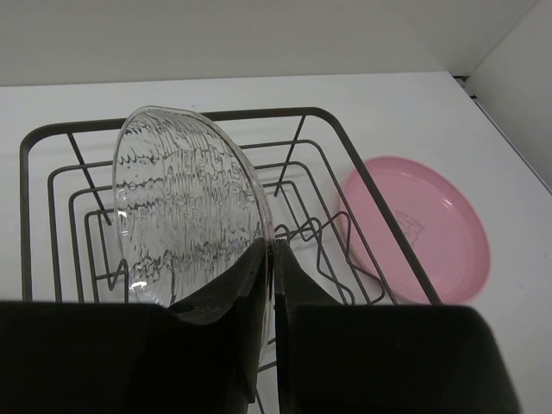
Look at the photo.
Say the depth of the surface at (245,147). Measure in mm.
Roughly 405 mm.
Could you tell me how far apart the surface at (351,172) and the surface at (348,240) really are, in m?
Looks like 0.095 m.
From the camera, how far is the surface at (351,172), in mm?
417 mm or so.
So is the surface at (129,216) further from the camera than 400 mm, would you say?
No
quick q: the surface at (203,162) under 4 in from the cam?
No
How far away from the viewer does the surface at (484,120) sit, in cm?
It's 61.6 cm away.
